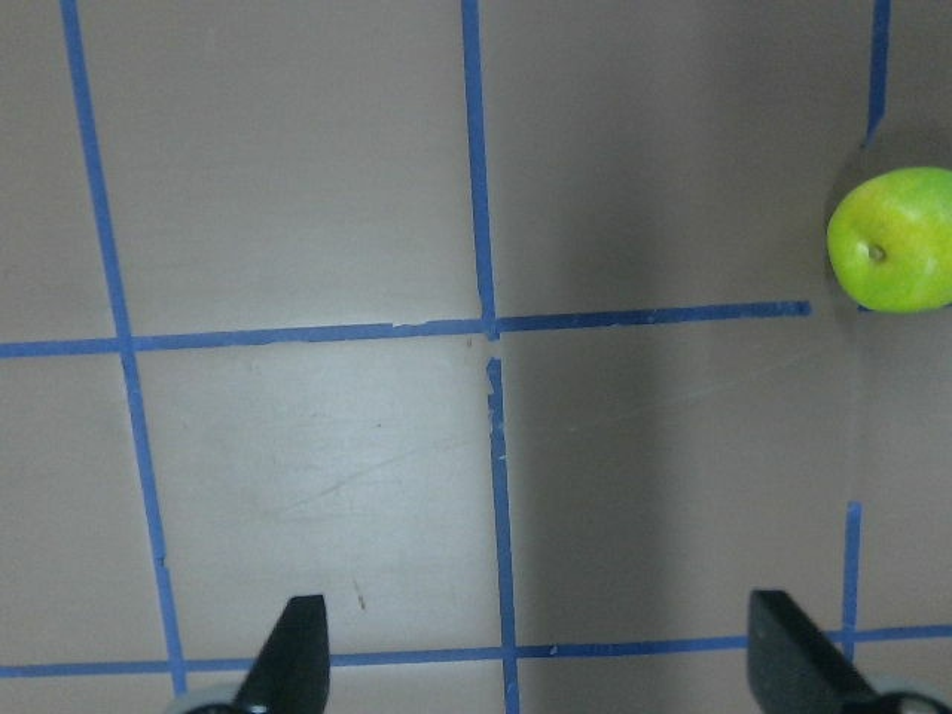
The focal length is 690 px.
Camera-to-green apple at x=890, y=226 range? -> Approximately 0.383 metres.
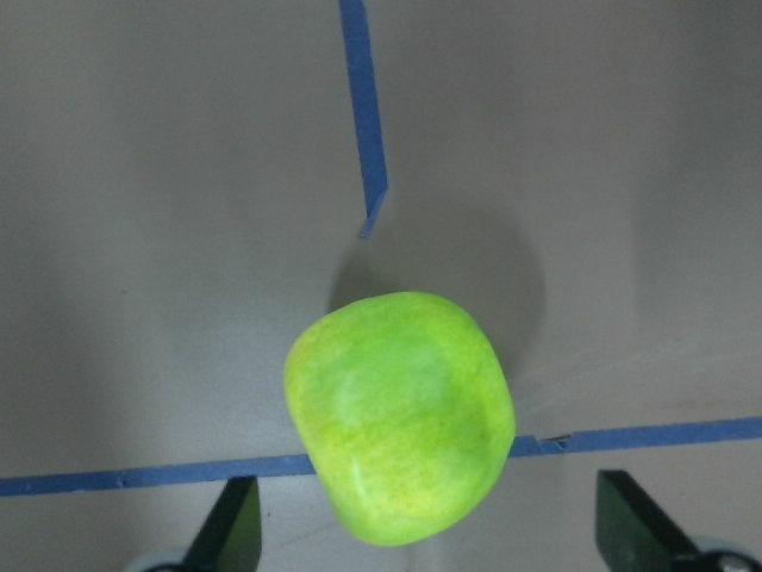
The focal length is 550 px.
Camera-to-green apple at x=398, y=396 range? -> Approximately 0.170 metres.
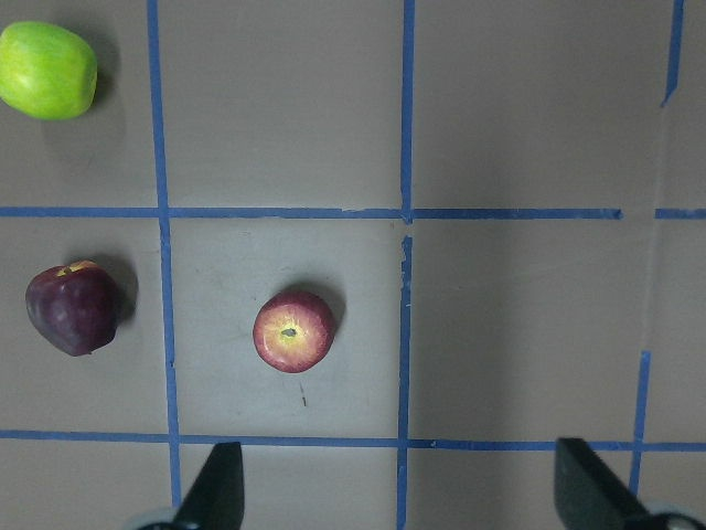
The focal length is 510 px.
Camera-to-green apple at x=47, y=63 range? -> Approximately 0.429 metres.
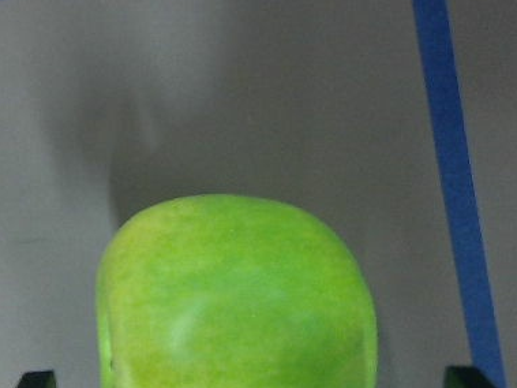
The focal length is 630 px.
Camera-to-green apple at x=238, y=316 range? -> Approximately 0.155 metres.
